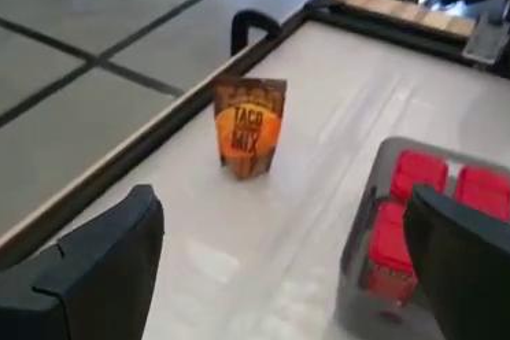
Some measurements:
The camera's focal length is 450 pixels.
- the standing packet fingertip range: 16.0 in
